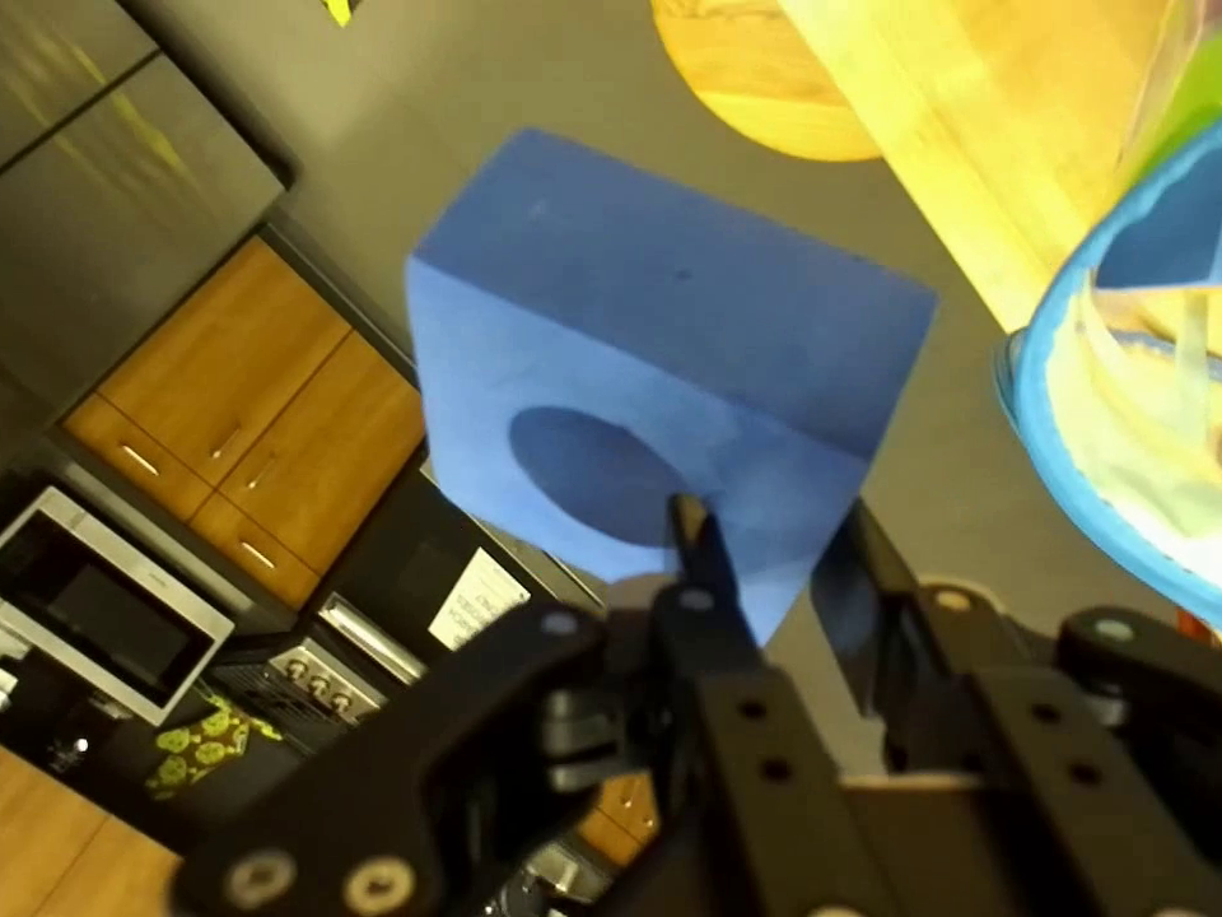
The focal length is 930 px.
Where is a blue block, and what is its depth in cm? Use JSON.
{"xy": [667, 306], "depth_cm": 14.8}
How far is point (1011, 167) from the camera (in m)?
0.513
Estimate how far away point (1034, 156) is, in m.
0.503
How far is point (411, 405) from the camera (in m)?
2.681
